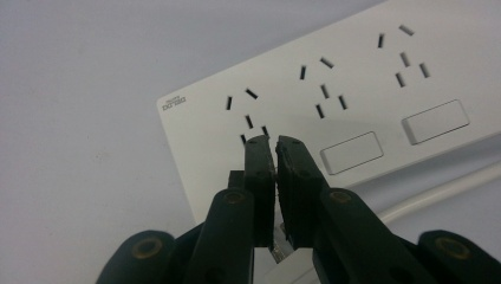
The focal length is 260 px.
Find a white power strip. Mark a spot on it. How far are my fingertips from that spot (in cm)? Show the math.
Where the fingertips would meet: pixel (270, 156), depth ≈ 11.2 cm
White power strip: pixel (379, 88), depth ≈ 13.3 cm
Ahead = object depth - fingertip depth = 13.3 - 11.2 = 2.1 cm
Right of the fingertips ≈ 5.8 cm
Down from the fingertips ≈ -3.4 cm
Straight-line distance = sqrt(ahead^2 + right^2 + down^2) = sqrt(2.1^2 + 5.8^2 + (-3.4)^2) = 7.0 cm
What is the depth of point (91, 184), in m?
0.181
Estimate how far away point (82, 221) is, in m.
0.180
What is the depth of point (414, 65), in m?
0.131
